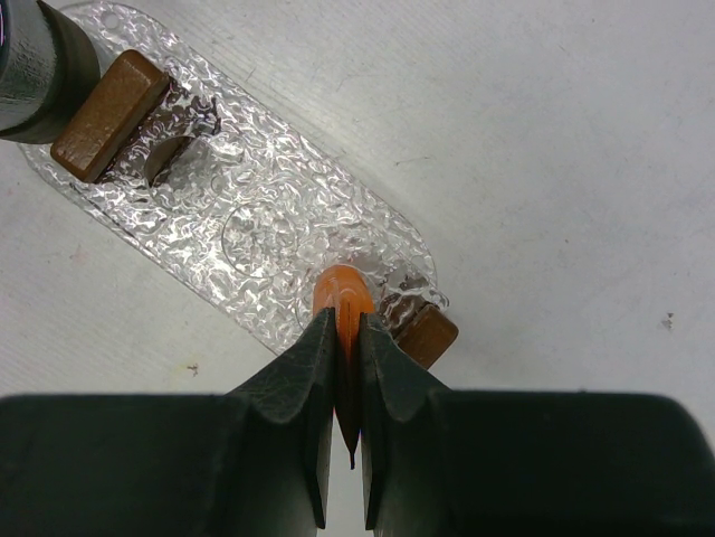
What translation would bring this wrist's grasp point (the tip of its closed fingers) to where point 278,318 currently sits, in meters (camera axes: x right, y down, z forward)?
(-0.045, 0.014, 0.129)

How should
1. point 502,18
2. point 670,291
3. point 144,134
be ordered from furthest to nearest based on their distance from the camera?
point 670,291
point 502,18
point 144,134

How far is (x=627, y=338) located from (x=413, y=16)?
0.25 meters

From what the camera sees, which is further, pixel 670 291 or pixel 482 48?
pixel 670 291

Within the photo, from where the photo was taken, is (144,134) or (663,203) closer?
(144,134)

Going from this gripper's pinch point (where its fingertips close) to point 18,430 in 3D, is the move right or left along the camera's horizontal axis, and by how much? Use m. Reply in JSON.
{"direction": "left", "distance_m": 0.021}

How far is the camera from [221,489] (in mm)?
32

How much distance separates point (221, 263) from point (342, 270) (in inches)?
3.53

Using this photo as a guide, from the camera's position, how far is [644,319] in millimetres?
288

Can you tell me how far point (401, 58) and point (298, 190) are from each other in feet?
0.33

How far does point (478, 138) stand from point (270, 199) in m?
0.13

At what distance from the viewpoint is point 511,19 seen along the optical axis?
0.26m

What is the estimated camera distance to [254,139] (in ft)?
0.86

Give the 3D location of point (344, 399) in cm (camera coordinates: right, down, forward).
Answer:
(-0.3, 3.6, 12.1)

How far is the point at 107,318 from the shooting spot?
0.28m

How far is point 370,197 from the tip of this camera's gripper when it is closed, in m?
0.14

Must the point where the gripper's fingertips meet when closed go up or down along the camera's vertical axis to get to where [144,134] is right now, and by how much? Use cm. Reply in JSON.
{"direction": "up", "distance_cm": 7.8}

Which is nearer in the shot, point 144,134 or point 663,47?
point 144,134

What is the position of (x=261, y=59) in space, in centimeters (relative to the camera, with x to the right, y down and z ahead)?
(-5.5, -12.3, 26.0)

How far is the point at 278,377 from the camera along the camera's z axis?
8.7 cm

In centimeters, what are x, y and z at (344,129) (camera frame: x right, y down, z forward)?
(-0.6, -8.3, 26.7)

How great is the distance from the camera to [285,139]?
0.26 metres

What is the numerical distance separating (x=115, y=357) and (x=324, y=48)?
0.23 metres

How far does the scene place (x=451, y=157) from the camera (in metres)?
0.27

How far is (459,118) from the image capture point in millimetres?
267

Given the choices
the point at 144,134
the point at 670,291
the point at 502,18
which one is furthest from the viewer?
the point at 670,291

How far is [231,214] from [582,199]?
0.22 meters
